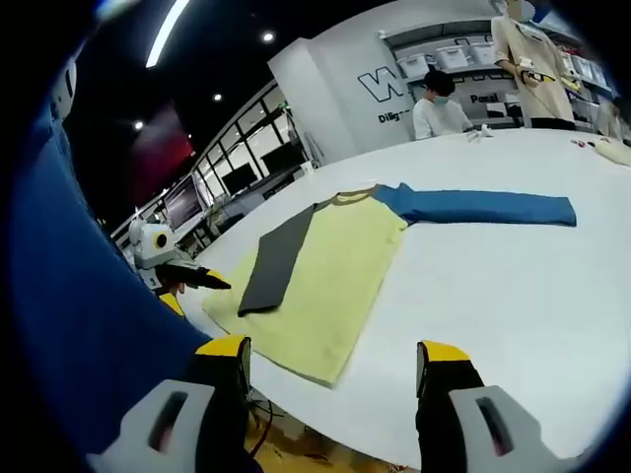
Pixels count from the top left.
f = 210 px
**Work out how far point (222, 223) is from the camera's viewpoint. Roughly is fine.**
3.0 m.

**Identify the one closer to the camera: point (262, 184) or point (254, 98).**
Point (262, 184).

**Say the depth of point (380, 130). Roughly is fine.**
2.5 m.

**camera to point (231, 339) distance pls
Roughly is fine.**
0.1 m.

